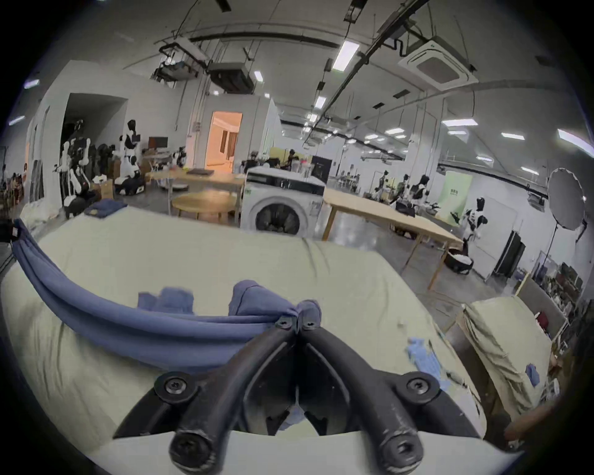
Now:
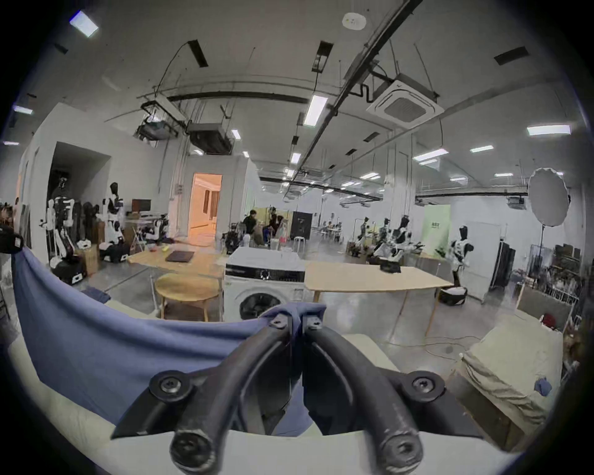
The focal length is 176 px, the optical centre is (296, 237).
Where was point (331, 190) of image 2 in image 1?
[354, 141]
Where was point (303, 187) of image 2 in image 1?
[324, 135]
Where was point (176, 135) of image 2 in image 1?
[196, 75]
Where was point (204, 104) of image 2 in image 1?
[226, 45]
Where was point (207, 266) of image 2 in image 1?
[227, 178]
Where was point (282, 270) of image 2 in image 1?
[303, 181]
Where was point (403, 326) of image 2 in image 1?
[408, 275]
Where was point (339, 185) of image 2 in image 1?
[363, 137]
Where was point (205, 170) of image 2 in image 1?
[225, 109]
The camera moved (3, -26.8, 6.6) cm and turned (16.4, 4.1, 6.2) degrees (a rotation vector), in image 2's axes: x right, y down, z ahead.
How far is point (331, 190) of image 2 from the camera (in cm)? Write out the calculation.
Same point in image 1: (354, 141)
Lens distortion: too large to triangulate
Estimated depth ≈ 740.8 cm
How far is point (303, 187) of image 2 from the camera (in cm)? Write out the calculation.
Same point in image 1: (324, 135)
Lens distortion: too large to triangulate
Estimated depth ≈ 781.7 cm
